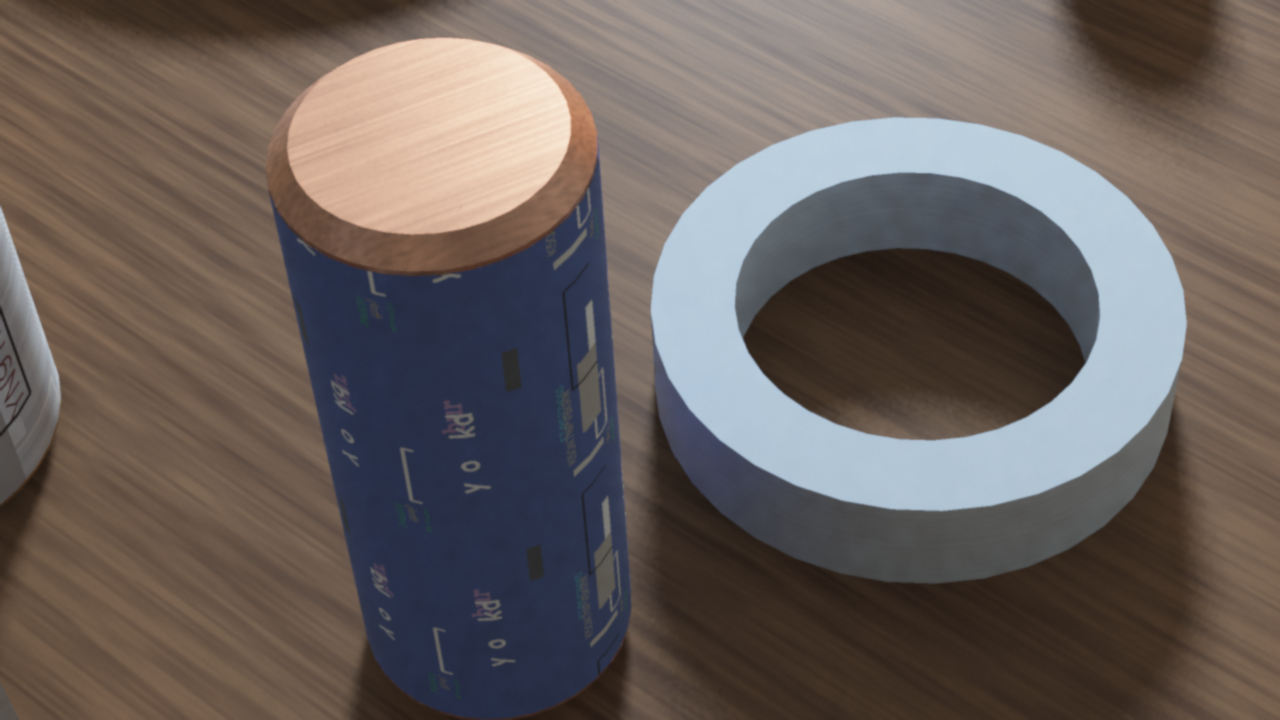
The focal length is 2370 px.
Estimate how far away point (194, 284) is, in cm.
54.1
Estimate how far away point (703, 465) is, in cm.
48.7
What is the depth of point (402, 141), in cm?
37.4
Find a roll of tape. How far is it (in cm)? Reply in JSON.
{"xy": [916, 485], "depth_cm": 46.4}
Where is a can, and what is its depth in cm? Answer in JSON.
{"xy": [462, 366], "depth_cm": 37.8}
